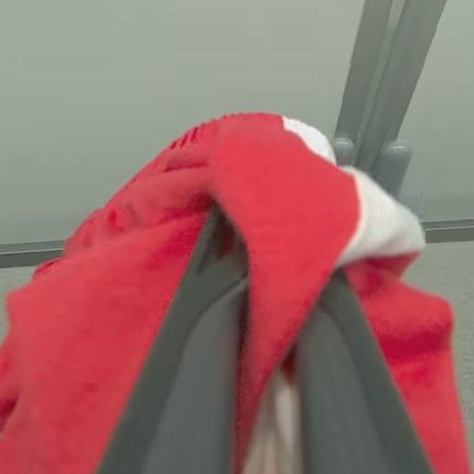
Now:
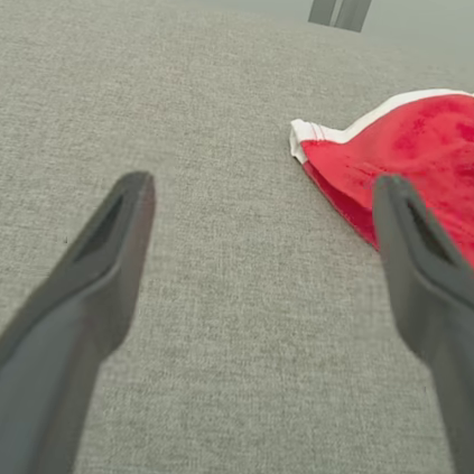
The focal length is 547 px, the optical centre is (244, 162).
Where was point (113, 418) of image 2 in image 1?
out of view
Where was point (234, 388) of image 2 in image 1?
out of view
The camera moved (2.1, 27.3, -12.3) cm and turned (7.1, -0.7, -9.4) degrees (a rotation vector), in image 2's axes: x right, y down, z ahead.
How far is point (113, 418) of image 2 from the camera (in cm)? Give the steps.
Same point in image 1: out of view, so can't triangulate
Depth ≈ 17.0 cm
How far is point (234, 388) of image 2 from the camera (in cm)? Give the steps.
Same point in image 1: out of view, so can't triangulate
Depth ≈ 18.4 cm
